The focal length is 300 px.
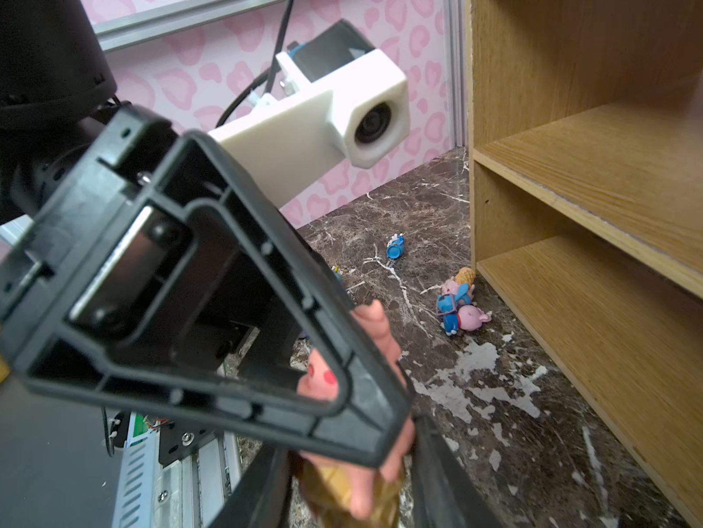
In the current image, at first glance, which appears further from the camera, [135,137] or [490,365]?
[490,365]

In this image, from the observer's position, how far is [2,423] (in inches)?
17.48

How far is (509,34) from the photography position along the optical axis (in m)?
0.276

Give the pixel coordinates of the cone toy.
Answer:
(343, 491)

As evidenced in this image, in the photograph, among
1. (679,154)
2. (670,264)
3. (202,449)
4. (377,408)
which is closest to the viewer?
(377,408)

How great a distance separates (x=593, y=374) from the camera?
0.268m

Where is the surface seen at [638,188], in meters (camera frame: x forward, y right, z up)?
(0.204, 0.199, 0.049)

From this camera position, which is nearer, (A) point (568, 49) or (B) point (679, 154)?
(B) point (679, 154)

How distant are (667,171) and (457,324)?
21.3 cm

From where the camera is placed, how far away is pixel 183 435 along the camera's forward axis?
0.340 meters

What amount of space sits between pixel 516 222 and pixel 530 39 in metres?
0.190

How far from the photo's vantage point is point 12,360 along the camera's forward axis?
0.068 metres

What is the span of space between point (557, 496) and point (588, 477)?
0.096ft

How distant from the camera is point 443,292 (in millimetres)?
384

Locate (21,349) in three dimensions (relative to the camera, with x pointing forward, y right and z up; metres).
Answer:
(0.068, -0.076, -0.018)

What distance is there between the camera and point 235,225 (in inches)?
2.83

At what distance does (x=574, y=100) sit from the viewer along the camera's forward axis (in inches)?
12.53

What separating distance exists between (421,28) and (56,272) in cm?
81.9
